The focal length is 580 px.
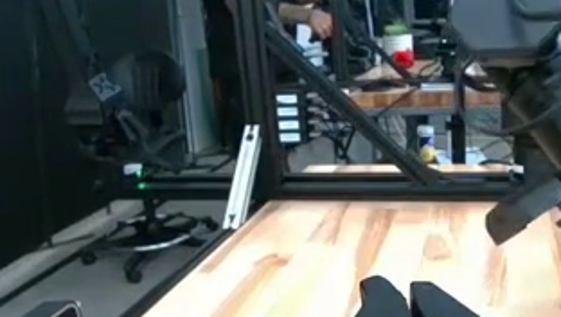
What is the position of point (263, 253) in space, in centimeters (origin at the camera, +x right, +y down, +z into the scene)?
(-1.7, 10.4, 64.8)

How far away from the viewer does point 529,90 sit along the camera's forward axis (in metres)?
0.367

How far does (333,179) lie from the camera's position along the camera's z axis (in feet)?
2.793

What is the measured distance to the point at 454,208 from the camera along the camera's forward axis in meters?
0.726

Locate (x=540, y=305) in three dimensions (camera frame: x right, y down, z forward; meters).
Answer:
(0.219, 0.123, 0.464)

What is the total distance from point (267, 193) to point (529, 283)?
410mm

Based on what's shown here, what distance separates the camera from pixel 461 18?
1.053ft

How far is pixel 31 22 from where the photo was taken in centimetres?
297.9

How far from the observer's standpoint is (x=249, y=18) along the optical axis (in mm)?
780

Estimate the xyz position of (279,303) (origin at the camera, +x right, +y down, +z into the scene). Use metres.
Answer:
(0.000, 0.131, 0.527)

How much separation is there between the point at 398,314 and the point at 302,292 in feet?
1.532

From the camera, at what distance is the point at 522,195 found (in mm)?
336

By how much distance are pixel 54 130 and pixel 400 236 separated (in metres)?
2.794

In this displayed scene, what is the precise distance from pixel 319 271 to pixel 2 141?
2587 mm

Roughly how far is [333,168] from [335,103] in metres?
0.177

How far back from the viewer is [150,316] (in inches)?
21.01

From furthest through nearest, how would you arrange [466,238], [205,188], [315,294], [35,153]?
[35,153] > [205,188] > [466,238] > [315,294]

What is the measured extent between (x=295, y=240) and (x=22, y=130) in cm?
258.5

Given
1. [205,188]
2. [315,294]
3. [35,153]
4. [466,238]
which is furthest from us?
[35,153]

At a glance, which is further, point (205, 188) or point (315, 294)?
point (205, 188)

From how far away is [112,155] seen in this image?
928mm

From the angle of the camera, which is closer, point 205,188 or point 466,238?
point 466,238

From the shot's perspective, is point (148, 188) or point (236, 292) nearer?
point (236, 292)
